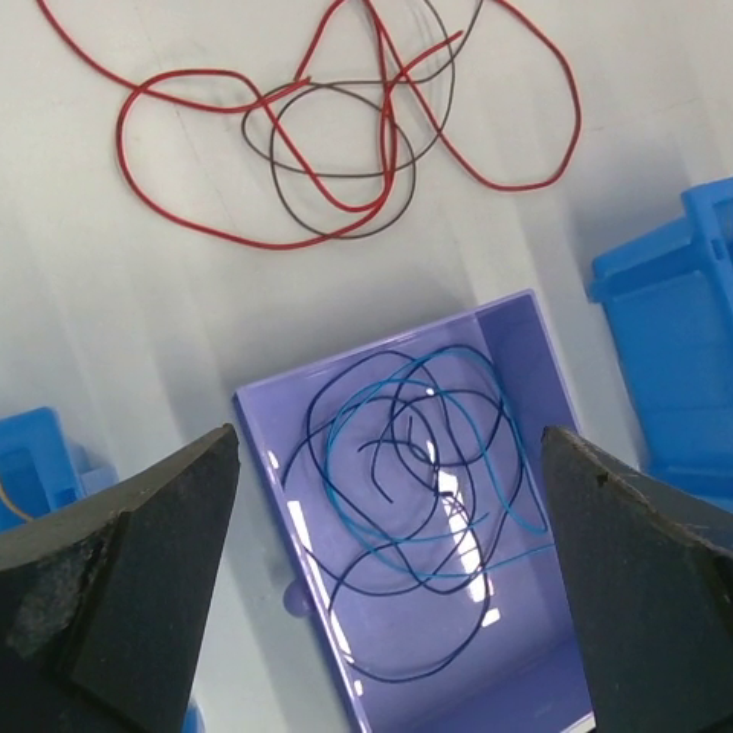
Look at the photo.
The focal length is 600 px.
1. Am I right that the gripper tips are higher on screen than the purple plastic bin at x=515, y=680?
yes
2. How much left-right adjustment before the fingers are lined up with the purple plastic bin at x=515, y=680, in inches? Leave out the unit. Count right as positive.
+3.0
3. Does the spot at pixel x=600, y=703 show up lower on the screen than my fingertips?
yes
